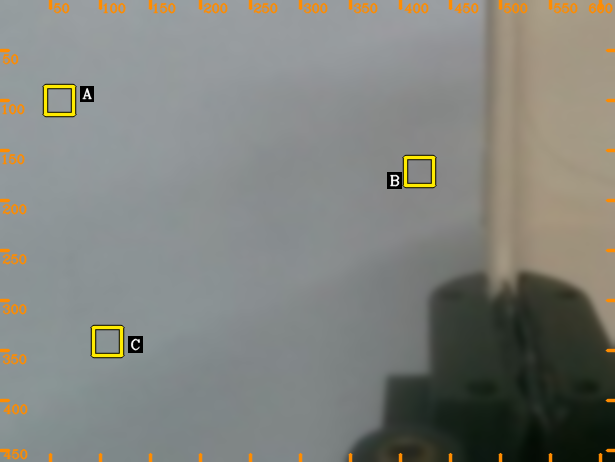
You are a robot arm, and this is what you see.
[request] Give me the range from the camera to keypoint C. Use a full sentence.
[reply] Keypoint C lies at roughly 16.4 centimeters from the camera.
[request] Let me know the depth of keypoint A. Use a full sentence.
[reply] In this image, the depth of keypoint A is roughly 20.4 centimeters.
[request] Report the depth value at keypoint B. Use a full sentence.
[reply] Measured from the camera, keypoint B is 19.2 centimeters away.
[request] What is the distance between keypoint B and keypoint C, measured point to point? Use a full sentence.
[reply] The distance from keypoint B to keypoint C is 8.6 centimeters.
